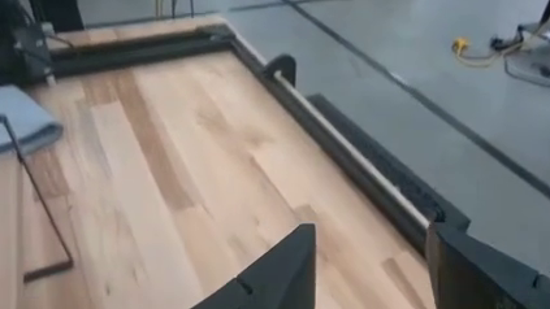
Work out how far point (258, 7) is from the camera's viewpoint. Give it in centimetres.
~349 cm.
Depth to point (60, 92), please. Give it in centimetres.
~71 cm.
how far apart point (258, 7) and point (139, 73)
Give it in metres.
~2.92 m.
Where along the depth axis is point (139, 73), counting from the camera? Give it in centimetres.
~77 cm.
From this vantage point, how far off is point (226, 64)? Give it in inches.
~32 in.
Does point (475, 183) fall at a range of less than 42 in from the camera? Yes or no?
No.
